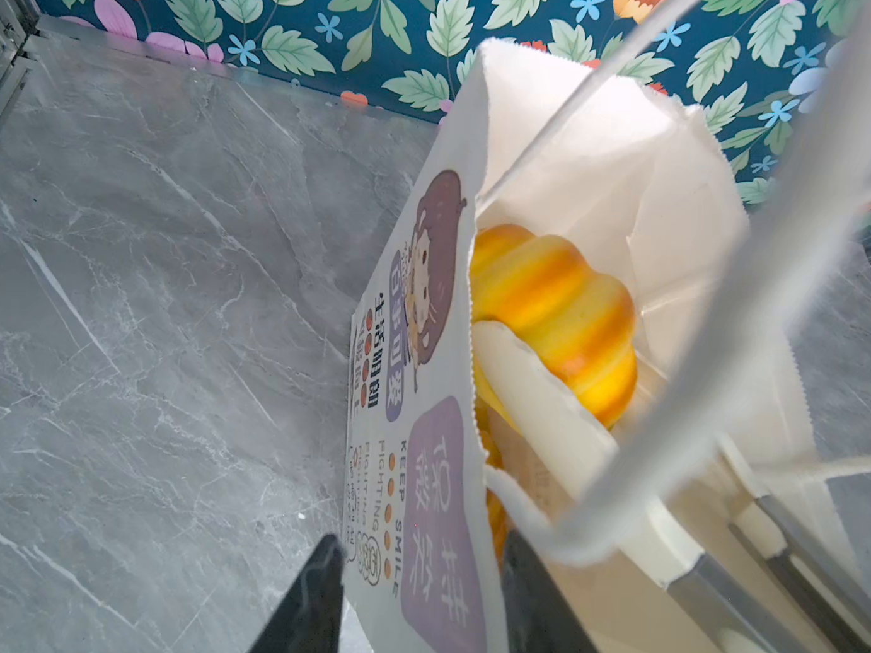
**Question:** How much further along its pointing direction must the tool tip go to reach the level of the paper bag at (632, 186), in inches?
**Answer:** Something like 5.4 in.

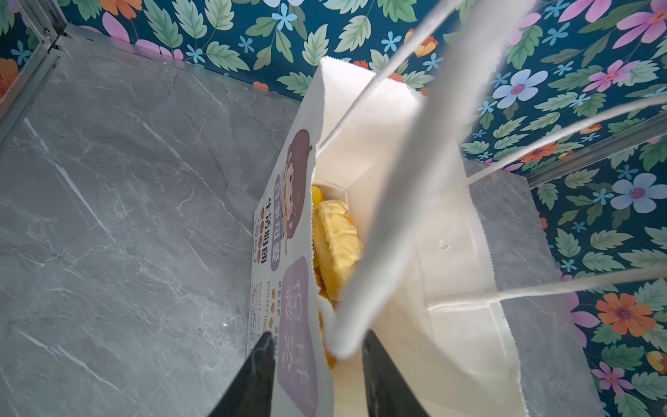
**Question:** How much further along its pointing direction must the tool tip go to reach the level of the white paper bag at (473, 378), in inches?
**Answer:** Something like 1.0 in.

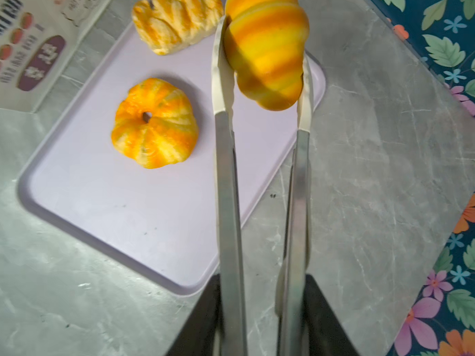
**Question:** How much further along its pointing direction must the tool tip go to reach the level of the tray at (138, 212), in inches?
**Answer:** Something like 7.5 in.

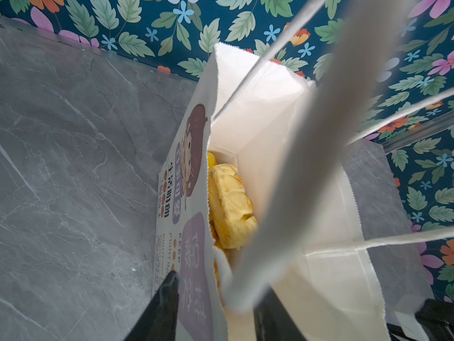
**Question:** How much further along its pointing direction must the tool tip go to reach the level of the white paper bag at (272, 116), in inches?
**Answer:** Something like 6.4 in.

